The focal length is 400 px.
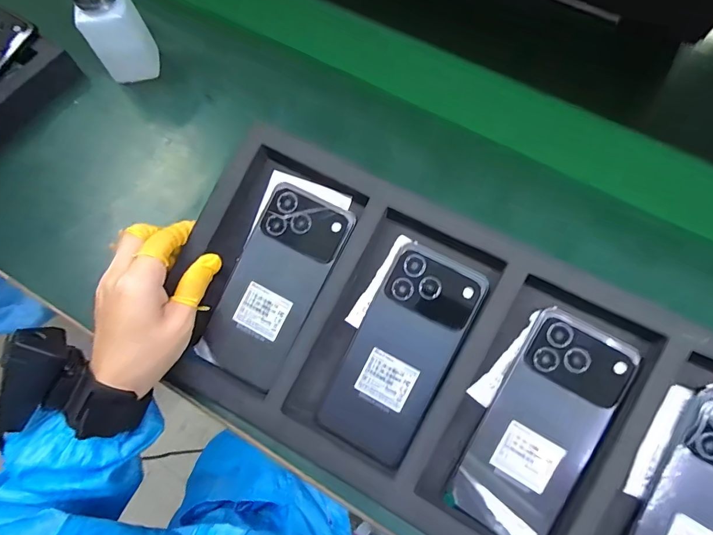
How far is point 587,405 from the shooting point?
0.280 metres

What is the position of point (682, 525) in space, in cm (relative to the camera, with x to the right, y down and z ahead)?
(21.7, 17.2, 26.0)

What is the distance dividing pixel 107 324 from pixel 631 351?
0.375 meters

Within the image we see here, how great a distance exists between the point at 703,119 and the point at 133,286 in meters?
1.472

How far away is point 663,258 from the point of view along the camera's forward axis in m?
0.382

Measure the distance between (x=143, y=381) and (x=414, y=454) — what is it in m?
0.203

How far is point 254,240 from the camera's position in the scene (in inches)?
13.25

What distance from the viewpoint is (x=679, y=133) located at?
1.166 metres

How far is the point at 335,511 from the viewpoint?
43.2 centimetres

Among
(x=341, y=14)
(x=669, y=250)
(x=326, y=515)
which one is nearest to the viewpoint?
(x=669, y=250)

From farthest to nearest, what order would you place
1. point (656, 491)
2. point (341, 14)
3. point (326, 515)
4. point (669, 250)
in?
point (341, 14)
point (326, 515)
point (669, 250)
point (656, 491)

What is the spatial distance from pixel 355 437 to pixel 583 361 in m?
0.177

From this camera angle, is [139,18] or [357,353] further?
[139,18]

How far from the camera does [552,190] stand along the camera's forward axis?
1.421ft

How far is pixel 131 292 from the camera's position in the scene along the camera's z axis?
0.285 m

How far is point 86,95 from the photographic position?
1.540ft

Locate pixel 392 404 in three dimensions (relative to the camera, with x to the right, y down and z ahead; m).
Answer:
(0.028, 0.104, 0.306)

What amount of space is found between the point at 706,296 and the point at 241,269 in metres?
0.422

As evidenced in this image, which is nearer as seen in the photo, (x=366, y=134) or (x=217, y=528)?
(x=217, y=528)

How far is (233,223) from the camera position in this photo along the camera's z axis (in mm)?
339

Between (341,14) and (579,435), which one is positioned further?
(341,14)

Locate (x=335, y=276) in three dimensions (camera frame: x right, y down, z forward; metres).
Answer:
(-0.016, 0.007, 0.319)

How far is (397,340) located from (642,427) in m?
0.177
